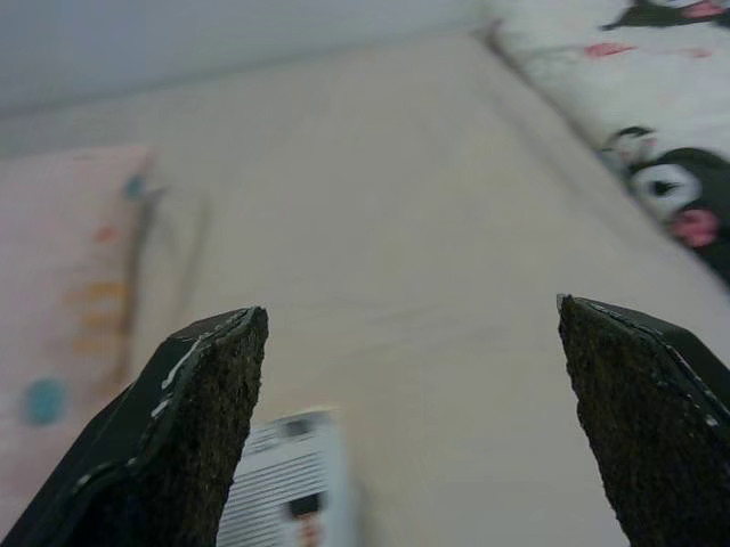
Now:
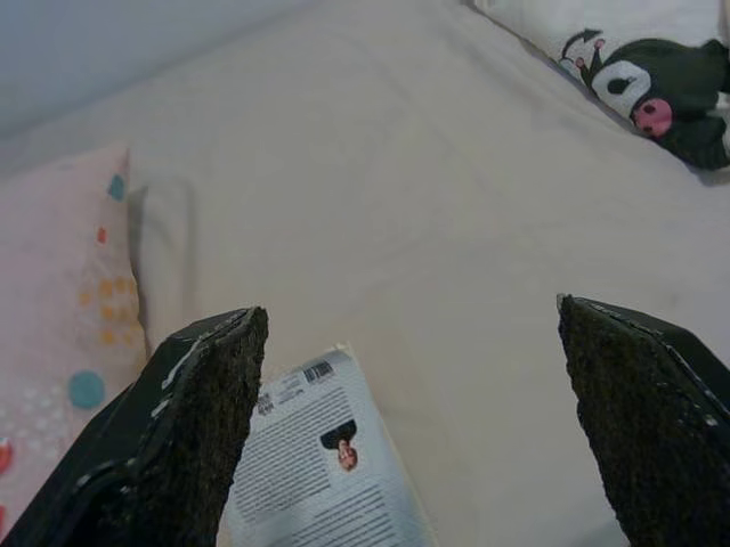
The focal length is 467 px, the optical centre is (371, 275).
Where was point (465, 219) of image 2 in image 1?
[483, 293]
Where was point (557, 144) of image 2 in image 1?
[589, 234]
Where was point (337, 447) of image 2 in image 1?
[302, 519]
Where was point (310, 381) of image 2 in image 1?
[286, 437]
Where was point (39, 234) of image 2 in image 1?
[41, 221]
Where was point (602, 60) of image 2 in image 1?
[649, 160]
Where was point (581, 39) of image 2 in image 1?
[631, 134]
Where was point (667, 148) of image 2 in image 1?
[707, 261]
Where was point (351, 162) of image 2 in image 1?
[376, 208]
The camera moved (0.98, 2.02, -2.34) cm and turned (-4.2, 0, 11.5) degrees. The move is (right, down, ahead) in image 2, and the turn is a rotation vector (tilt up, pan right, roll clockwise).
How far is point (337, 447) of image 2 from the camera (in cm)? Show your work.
In image 1: (302, 519)
Lens distortion: small
Without the rotation = (302, 519) rotated by (4.2, 0, -11.5) degrees = (349, 486)
Shift in y = 486 - 447 = 39 px
Pixels from centre = 486 - 275 = 211 px
Depth = (focal length · move down - pixels from centre · move ahead) / shift = (467 · 2.02 - 211 · (-2.34)) / 39 = (943.34 - (-493.74)) / 39 = 1437.08 / 39 = 36.8 cm
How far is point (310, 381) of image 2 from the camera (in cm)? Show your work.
In image 1: (286, 437)
Lens distortion: small
Without the rotation = (286, 437) rotated by (4.2, 0, -11.5) degrees = (318, 413)
Shift in y = 413 - 381 = 32 px
Pixels from centre = 413 - 275 = 138 px
Depth = (focal length · move down - pixels from centre · move ahead) / shift = (467 · 2.02 - 138 · (-2.34)) / 32 = (943.34 - (-322.92)) / 32 = 1266.26 / 32 = 39.6 cm
